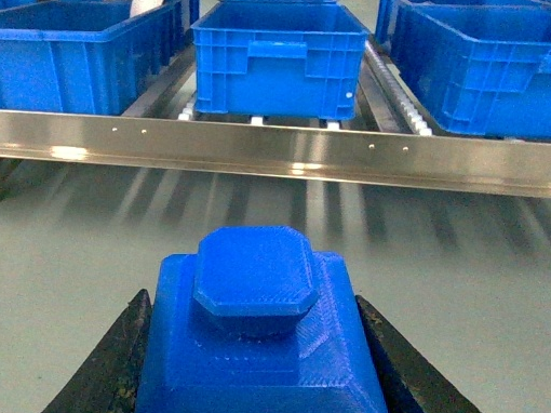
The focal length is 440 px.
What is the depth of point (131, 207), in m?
1.18
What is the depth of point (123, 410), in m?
0.07
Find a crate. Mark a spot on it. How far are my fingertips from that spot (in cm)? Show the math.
Where the fingertips would meet: at (253, 306), depth ≈ 10.0 cm
Crate: at (272, 58), depth ≈ 78.3 cm
Ahead = object depth - fingertip depth = 78.3 - 10.0 = 68.3 cm
Right of the fingertips ≈ 9.5 cm
Down from the fingertips ≈ -29.4 cm
Total distance = √(ahead² + right² + down²) = √(68.3² + 9.5² + (-29.4)²) = 75.0 cm
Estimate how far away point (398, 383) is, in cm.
7.4
